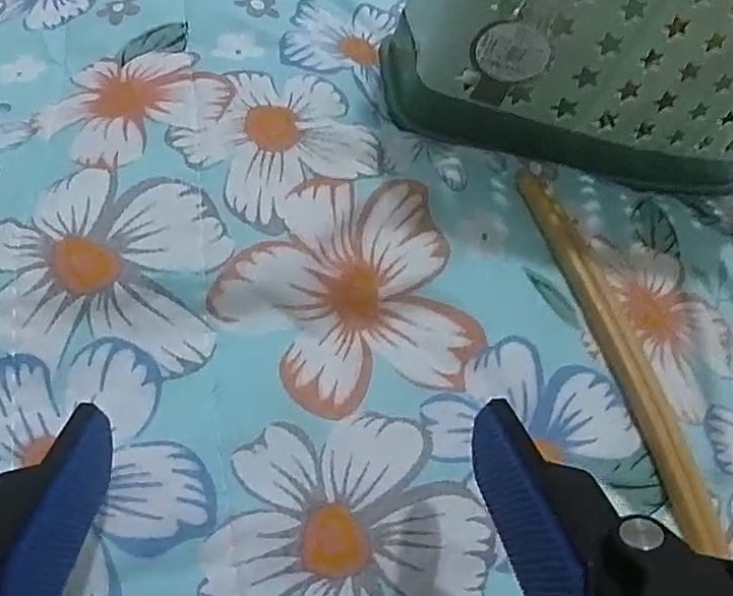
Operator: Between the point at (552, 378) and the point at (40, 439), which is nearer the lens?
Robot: The point at (40, 439).
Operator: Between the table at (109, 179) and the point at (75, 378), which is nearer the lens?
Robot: The point at (75, 378).
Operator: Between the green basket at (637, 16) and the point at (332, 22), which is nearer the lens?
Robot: The green basket at (637, 16).
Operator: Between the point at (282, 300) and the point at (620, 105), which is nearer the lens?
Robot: The point at (282, 300).
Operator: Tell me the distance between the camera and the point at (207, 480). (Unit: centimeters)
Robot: 13.8cm.
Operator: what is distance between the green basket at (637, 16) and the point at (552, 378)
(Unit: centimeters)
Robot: 11.6cm.
